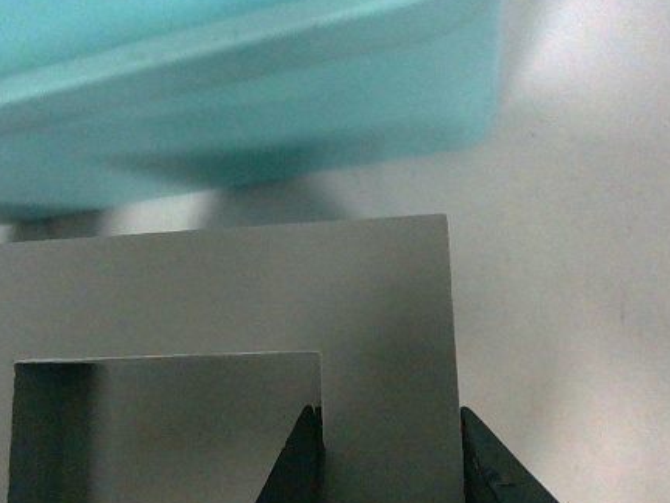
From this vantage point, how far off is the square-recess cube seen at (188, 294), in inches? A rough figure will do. 4
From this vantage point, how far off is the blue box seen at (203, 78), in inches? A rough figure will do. 4
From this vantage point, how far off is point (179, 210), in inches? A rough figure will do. 8
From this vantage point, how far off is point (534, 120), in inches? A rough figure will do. 7
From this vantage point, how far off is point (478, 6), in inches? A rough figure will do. 3
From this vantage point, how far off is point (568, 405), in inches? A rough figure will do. 7
